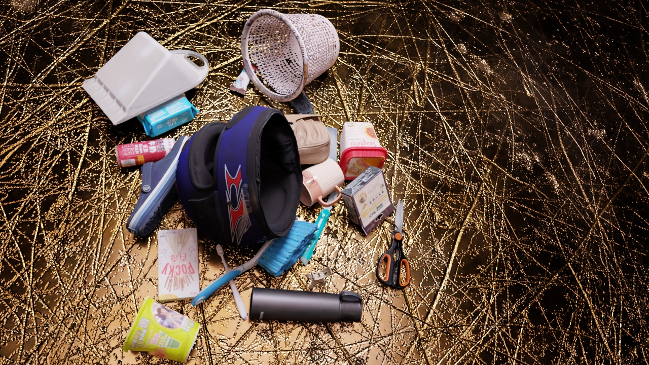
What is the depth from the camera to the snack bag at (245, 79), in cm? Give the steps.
Edge pixels: (254, 64), (240, 94)
Real size across the line of sight ≈ 8.8 cm
Size in pixels = sqrt((254 - 240)^2 + (94 - 64)^2) = 33 px
Focal length ≈ 470 px
Depth = focal length * real size / size in pixels = 470 * 8.8 / 33 = 125.3 cm
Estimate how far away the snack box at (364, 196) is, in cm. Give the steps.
Edge pixels: (348, 217), (386, 183)
Real size across the line of sight ≈ 12.5 cm
Size in pixels = sqrt((386 - 348)^2 + (217 - 183)^2) = 51 px
Depth = focal length * real size / size in pixels = 470 * 12.5 / 51 = 115.2 cm
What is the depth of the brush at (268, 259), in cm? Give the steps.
Edge pixels: (195, 305), (308, 222)
Real size across the line of sight ≈ 31.3 cm
Size in pixels = sqrt((308 - 195)^2 + (305 - 222)^2) = 140 px
Depth = focal length * real size / size in pixels = 470 * 31.3 / 140 = 105.1 cm
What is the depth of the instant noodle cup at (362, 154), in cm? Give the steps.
Edge pixels: (352, 121), (352, 179)
Real size across the line of sight ≈ 14.8 cm
Size in pixels = 179 - 121 = 58 px
Depth = focal length * real size / size in pixels = 470 * 14.8 / 58 = 119.9 cm
